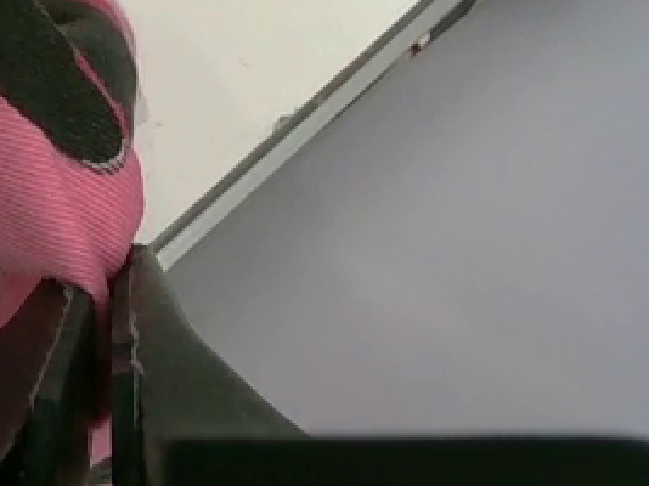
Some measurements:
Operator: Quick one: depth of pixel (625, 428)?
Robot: 32.2 centimetres
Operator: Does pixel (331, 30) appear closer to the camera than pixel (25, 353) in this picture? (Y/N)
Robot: N
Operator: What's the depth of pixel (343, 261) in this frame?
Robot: 42.6 centimetres
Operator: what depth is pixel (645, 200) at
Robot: 38.3 centimetres
